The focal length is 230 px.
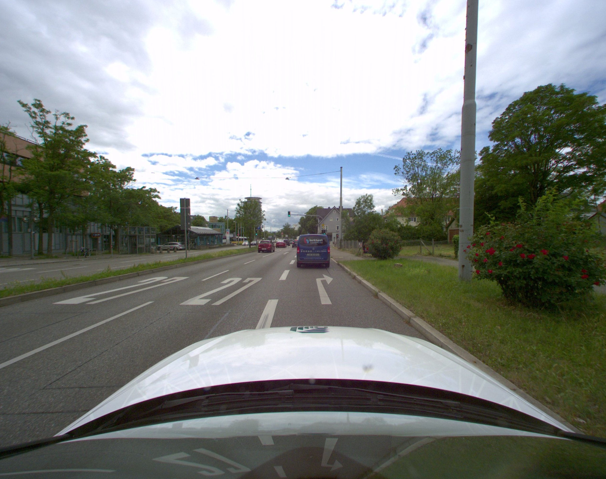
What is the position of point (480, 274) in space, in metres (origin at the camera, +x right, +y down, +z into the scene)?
(3.65, 0.70, 4.69)

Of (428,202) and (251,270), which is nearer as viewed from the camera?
(251,270)

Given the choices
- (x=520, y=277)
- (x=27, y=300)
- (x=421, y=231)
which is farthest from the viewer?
(x=421, y=231)

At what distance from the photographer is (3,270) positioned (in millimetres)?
14921

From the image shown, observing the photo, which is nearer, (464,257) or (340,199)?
(464,257)

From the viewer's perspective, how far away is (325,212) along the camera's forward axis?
78.9m

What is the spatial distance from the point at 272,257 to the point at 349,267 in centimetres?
1047

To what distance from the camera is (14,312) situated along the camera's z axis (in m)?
4.91

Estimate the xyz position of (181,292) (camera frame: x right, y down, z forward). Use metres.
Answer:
(-3.55, 1.54, 6.79)

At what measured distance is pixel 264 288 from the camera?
7527 millimetres

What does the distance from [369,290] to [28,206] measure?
3678cm

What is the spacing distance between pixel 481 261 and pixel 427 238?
30311 millimetres

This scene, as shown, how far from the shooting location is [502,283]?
15.4ft

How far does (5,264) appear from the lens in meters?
17.3

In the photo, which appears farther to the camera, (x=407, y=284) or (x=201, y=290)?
(x=201, y=290)

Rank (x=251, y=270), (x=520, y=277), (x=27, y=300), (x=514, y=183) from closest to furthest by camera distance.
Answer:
(x=520, y=277) → (x=27, y=300) → (x=251, y=270) → (x=514, y=183)

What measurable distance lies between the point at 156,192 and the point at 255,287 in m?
42.7

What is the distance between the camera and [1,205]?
74.0 feet

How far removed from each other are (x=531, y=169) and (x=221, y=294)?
3038cm

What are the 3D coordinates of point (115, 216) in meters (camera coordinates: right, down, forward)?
(-24.26, -2.97, 30.18)

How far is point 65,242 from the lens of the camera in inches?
1345

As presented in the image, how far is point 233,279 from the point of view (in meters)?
9.13

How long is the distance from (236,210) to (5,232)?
25.9 meters
